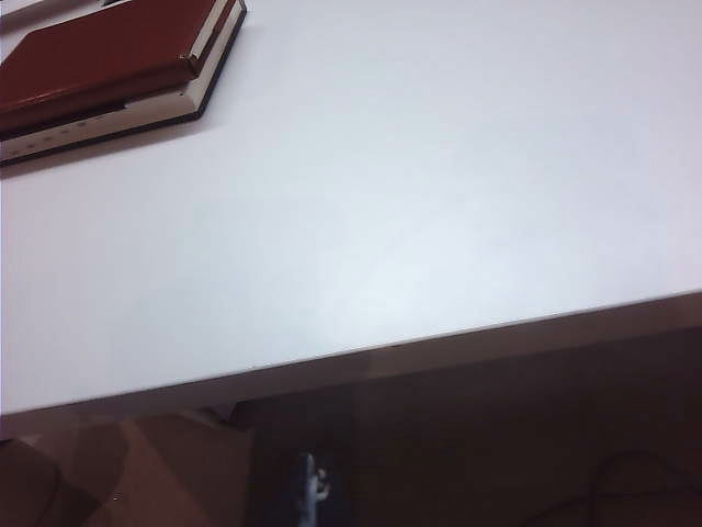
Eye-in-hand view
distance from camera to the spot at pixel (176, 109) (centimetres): 37
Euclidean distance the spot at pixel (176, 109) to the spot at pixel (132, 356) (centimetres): 21
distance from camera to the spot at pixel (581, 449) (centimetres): 85
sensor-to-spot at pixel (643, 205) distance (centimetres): 21
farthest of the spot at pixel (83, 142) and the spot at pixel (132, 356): spot at pixel (83, 142)
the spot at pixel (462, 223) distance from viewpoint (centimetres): 23
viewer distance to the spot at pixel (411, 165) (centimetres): 27
